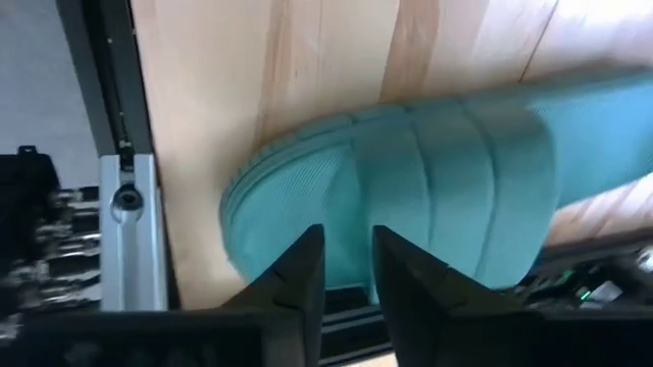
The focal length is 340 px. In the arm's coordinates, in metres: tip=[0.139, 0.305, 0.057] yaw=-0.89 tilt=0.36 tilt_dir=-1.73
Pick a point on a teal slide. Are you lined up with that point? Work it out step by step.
Teal slide: pixel (456, 169)
Going straight down, the gripper lands at: (325, 168)
Offset right in the image ≈ 0.056 m
Offset up in the image ≈ -0.001 m
Image right, in the arm's axes = (cos(yaw), sin(yaw)) = (cos(-0.89), sin(-0.89)) = (0.629, -0.777)
Image up, in the arm's axes = (-sin(yaw), cos(yaw)) = (0.777, 0.629)
Move = offset right × image right + offset up × image up = 0.056 × (0.629, -0.777) + (-0.001) × (0.777, 0.629) = (0.034, -0.044) m
Target = tip + move = (0.139, 0.305) + (0.034, -0.044) = (0.173, 0.261) m
Length of the move = √(0.034² + (-0.044)²) = 0.056 m
Lined up (within 0.02 m)? 0.056 ≥ 0.02, so no
